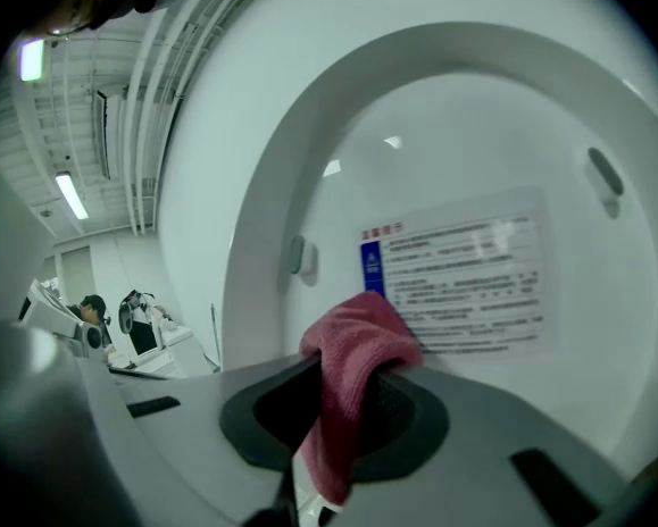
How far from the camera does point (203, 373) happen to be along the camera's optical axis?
552 mm

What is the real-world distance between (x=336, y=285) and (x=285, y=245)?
0.071m

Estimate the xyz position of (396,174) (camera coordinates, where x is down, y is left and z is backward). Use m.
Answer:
(-0.072, -0.053, -0.123)

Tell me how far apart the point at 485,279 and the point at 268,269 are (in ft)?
0.611

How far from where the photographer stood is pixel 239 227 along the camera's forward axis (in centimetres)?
15.0

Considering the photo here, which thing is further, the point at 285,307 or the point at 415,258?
the point at 285,307

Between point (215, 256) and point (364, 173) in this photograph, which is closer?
point (364, 173)

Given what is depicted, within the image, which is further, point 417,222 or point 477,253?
point 417,222

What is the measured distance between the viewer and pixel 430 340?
0.106m

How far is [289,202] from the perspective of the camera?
0.574 ft

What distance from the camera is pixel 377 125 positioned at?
13.1 cm

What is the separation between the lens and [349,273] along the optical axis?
0.473 ft

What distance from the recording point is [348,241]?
0.146 meters

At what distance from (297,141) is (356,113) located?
6.7 centimetres

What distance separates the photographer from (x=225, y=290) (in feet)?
0.477

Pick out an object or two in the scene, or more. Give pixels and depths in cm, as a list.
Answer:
- printed label [460,279]: 9.7 cm
- pink cloth [352,370]: 7.8 cm

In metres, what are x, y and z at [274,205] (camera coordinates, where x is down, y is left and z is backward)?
(-0.060, 0.056, -0.167)

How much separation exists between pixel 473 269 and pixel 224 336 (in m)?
0.212
